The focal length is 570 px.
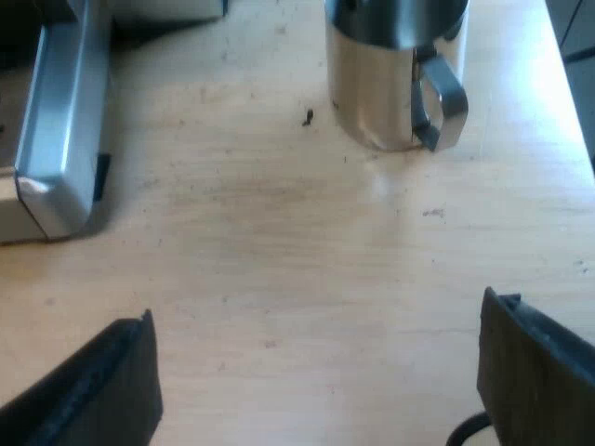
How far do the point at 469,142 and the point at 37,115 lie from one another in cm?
25.5

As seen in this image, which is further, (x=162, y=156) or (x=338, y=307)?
(x=162, y=156)

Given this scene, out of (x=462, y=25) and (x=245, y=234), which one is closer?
(x=462, y=25)

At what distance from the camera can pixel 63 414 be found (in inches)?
2.84

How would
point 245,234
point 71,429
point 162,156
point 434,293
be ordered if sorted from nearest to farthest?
point 71,429 → point 434,293 → point 245,234 → point 162,156

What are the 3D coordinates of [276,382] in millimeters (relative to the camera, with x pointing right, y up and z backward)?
(-15, -79, -300)

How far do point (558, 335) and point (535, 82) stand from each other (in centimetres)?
30.8

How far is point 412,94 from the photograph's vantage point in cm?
30.3

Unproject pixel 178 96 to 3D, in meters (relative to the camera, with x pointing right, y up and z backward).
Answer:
(-0.088, 0.095, -0.394)

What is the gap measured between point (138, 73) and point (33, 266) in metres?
0.153

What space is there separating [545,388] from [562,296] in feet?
0.762

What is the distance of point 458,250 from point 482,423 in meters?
0.091

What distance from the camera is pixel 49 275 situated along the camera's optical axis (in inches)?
13.68

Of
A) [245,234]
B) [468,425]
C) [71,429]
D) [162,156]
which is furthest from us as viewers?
[162,156]

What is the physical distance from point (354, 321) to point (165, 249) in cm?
12.3

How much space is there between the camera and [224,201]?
35.3 centimetres

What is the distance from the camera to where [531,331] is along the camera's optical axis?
91 mm

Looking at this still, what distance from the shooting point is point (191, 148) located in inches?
14.72

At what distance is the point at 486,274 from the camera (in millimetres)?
308

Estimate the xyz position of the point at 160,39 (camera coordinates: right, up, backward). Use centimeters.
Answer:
(-10.7, 14.2, -41.9)

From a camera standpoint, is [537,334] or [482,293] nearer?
[537,334]

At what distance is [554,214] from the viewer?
0.317 m

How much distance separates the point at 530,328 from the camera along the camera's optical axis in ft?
0.300
